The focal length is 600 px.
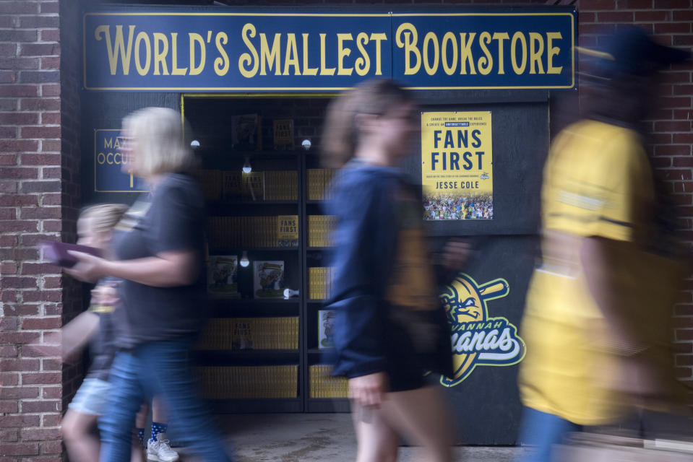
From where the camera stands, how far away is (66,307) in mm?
3924

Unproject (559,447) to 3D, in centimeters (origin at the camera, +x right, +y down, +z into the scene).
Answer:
(58, 59, 162)

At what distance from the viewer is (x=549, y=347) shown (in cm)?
165

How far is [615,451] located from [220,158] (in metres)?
5.05

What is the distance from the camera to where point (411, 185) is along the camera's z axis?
6.28 ft

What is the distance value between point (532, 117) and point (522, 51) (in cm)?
47

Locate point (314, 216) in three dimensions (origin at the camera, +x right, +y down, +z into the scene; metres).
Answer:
(-0.31, -0.14, 5.81)

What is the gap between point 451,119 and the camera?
14.0 feet

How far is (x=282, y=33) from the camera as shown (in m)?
4.24

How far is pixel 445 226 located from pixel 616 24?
5.95 feet

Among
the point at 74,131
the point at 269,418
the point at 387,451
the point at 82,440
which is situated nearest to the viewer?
the point at 387,451

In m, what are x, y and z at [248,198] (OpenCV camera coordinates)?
(-0.96, -0.32, 5.86)

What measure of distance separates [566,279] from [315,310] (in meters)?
4.50

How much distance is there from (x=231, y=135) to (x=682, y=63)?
4.79m

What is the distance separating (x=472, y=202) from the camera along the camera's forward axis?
168 inches

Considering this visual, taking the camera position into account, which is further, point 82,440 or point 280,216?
point 280,216

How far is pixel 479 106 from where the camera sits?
14.0 ft

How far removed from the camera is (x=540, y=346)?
1.70 meters

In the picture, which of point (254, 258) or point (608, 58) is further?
point (254, 258)

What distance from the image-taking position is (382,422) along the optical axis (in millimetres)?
1971

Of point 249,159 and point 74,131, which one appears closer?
point 74,131

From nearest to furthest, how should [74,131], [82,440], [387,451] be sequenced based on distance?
[387,451], [82,440], [74,131]

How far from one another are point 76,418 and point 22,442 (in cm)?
179
